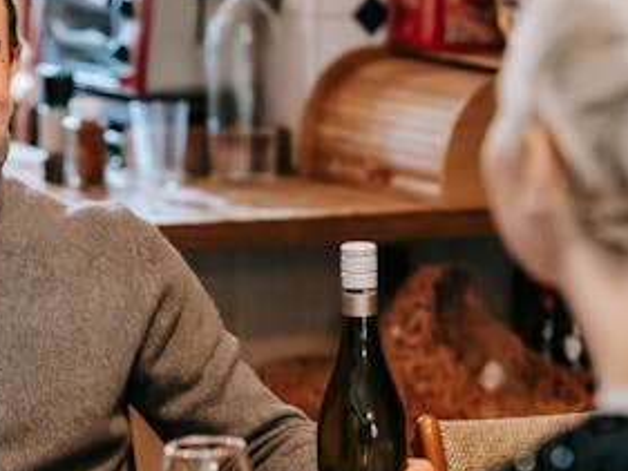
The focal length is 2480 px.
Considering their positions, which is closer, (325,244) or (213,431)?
(213,431)

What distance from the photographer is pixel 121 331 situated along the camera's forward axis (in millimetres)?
2513

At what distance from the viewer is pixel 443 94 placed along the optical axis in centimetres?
378

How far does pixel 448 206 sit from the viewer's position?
12.1 feet

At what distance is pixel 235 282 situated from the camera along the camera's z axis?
12.2ft

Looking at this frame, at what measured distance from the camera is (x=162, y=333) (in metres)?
2.55

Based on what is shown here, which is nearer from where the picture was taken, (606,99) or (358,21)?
(606,99)

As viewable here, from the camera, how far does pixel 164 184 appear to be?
3991mm

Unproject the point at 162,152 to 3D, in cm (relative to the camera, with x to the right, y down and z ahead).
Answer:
(-25, -14, 406)

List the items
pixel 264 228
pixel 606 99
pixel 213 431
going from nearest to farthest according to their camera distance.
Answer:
pixel 606 99 → pixel 213 431 → pixel 264 228

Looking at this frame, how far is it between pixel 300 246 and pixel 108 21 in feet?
2.39

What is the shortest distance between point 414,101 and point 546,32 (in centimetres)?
245

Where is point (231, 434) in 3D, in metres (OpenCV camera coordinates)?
(-0.08, 0.20, 2.51)

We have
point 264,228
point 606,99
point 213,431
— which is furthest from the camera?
point 264,228

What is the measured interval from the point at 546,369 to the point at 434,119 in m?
0.42

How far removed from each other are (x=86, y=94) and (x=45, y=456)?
1.98 meters

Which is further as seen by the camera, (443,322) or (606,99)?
(443,322)

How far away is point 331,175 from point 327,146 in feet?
0.16

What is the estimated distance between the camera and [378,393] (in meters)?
2.25

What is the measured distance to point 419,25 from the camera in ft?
13.0

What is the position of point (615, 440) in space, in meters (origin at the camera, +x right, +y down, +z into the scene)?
(0.17, 0.11, 1.37)

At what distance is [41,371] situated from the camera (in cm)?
246

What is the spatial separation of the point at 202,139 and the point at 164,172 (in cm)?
10
